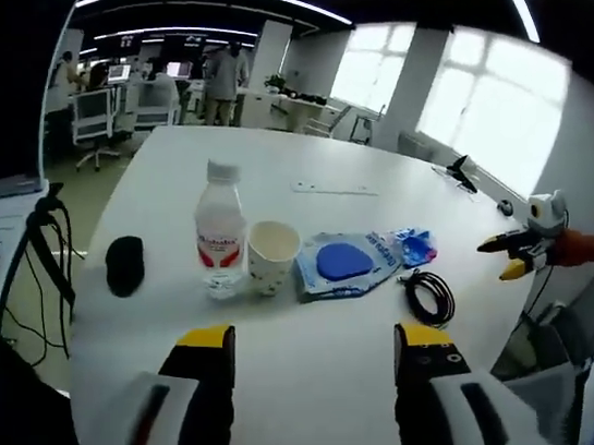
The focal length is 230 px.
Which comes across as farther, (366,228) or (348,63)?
(348,63)

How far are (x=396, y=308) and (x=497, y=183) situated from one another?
2452 millimetres

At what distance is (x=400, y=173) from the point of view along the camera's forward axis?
1002 mm

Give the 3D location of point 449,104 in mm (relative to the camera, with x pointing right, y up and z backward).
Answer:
(1884, 1514, -2138)

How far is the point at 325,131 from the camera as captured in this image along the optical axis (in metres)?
2.507

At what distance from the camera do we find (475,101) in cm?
180.3

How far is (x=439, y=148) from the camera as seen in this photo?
2349 millimetres

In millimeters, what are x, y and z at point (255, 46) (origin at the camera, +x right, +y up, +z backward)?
(-1179, 4551, -4616)

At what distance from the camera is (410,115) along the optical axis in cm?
269.0

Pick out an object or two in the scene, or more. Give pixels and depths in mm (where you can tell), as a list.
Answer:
- flat clear pouch [344, 263]
- paper cup [274, 256]
- coiled black cable [429, 295]
- small blue packet [416, 247]: 475 mm

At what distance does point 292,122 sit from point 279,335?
3955 mm

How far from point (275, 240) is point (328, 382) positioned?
0.194 meters

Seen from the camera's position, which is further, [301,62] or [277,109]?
[301,62]

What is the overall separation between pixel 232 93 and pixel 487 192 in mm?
3149

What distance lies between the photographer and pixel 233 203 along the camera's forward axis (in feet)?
0.705

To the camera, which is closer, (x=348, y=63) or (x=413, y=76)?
(x=413, y=76)

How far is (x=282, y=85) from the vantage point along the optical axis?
130.37 inches

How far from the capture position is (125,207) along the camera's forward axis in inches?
14.62
